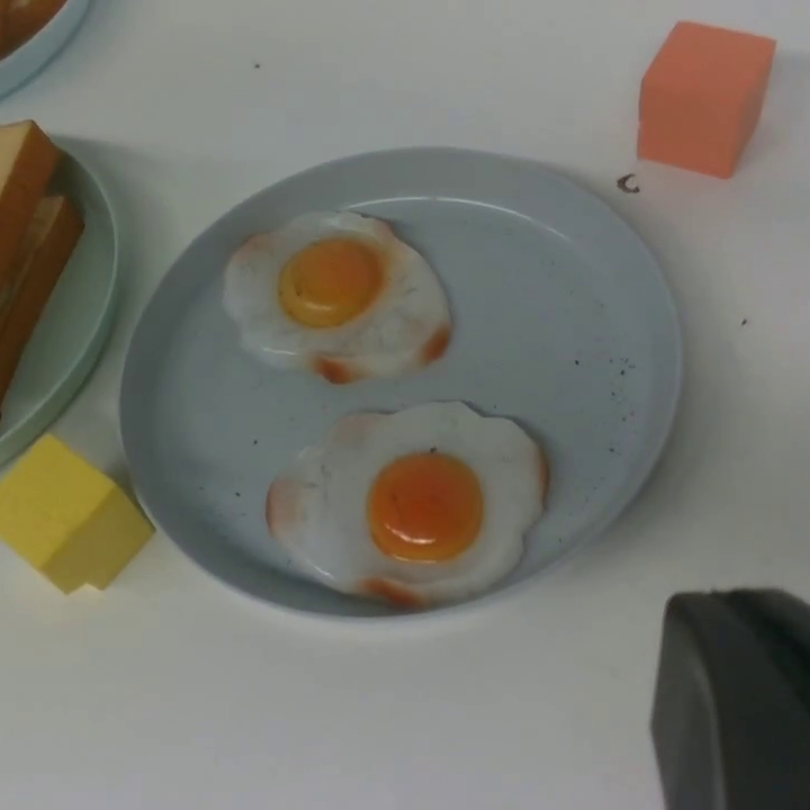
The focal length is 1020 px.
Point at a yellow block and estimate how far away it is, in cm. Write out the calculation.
Location: (56, 510)
Edge pixels: (11, 470), (122, 568)
Apparent span = √((122 − 11)² + (568 − 470)²) = 148 px
Real span ≈ 4.8 cm
Distance = focal length × real span ÷ apparent span = 1020 × 4.8 ÷ 148 = 33.1 cm
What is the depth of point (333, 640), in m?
0.313
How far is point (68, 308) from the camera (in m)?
0.401
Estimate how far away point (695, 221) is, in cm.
36.5
